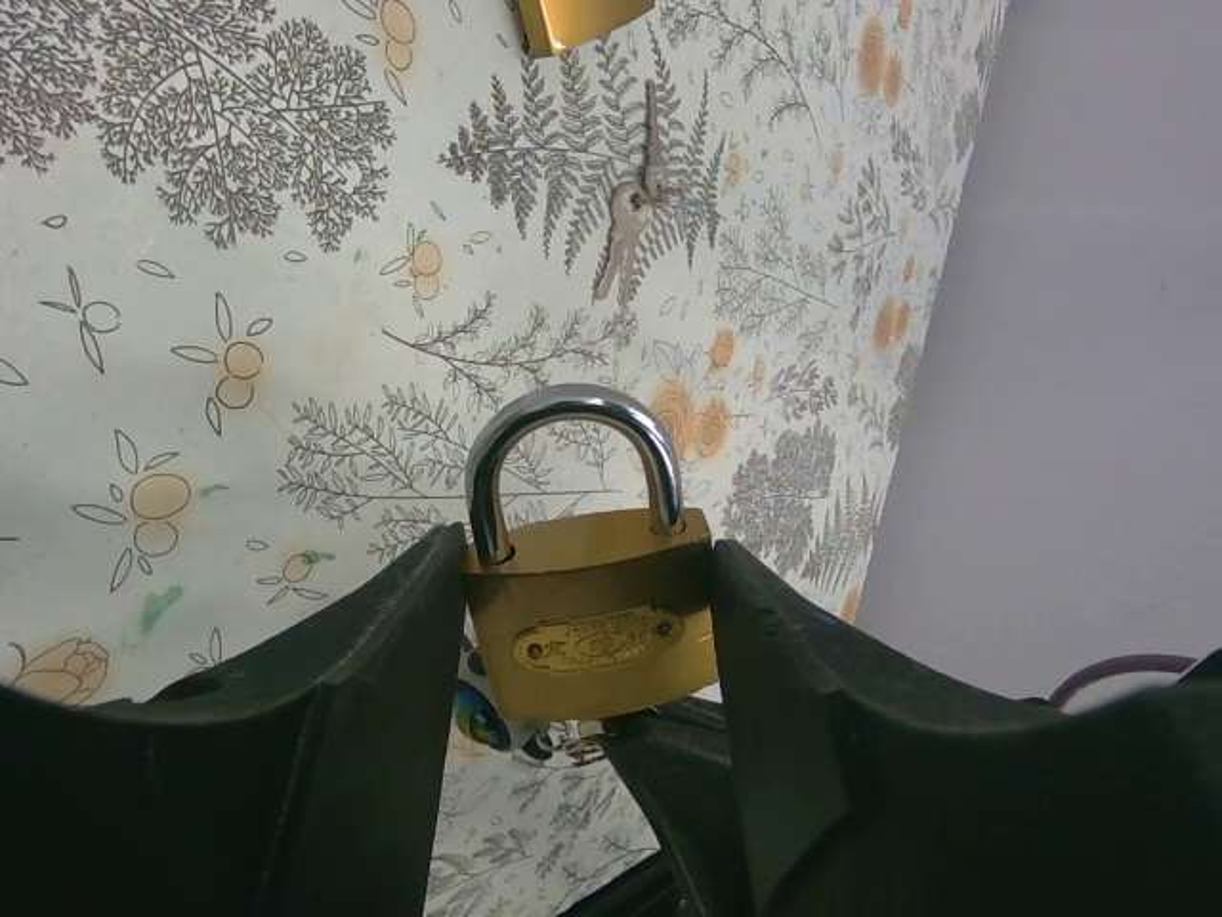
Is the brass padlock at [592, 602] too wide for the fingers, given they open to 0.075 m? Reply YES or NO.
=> NO
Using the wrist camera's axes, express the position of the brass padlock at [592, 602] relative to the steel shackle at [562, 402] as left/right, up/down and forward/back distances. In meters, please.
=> Right 0.005 m; down 0.036 m; forward 0.014 m
